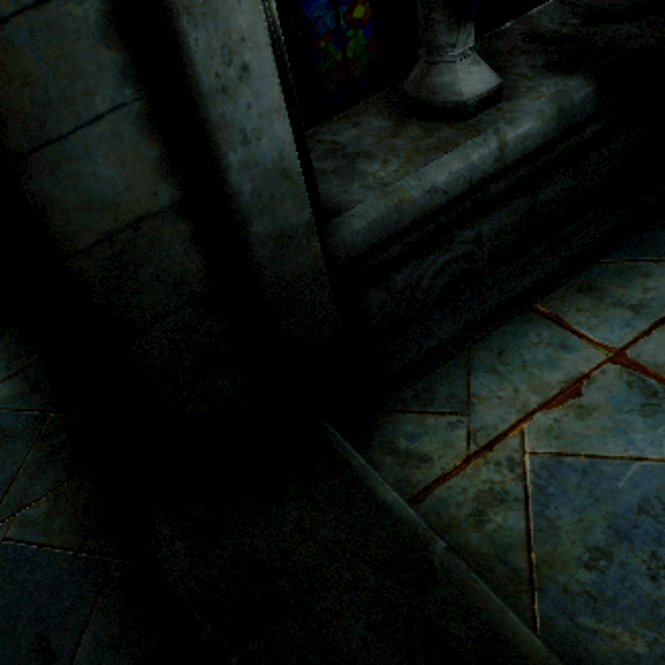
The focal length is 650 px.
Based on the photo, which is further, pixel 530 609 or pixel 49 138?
pixel 530 609

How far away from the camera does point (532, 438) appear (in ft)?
8.98

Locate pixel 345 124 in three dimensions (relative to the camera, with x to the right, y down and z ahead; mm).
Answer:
(38, -927, 2881)

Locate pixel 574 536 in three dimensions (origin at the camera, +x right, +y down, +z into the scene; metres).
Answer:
(0.78, 0.68, 2.44)

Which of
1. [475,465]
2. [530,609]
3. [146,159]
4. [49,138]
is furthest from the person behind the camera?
[475,465]

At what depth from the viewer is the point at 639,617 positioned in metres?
2.23

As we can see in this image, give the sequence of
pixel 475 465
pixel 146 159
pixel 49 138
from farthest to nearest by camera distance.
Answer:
pixel 475 465 > pixel 146 159 > pixel 49 138

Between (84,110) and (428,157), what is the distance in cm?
138

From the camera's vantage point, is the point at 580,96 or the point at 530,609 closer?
the point at 530,609

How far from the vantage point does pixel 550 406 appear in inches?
112

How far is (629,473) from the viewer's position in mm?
2575

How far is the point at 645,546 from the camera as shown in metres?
2.38

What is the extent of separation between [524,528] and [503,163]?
4.43ft

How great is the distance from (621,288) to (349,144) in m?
1.44

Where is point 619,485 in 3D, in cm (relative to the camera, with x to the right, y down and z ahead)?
(97, 53, 255)

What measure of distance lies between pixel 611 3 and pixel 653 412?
174cm

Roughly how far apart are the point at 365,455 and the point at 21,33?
203 cm

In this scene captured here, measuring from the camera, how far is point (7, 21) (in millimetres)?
1396

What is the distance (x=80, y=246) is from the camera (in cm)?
179

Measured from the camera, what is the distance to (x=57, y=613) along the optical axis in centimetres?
237

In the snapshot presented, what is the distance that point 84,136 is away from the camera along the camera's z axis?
5.39 ft

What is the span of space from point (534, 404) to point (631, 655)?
0.96 meters

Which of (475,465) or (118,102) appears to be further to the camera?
(475,465)
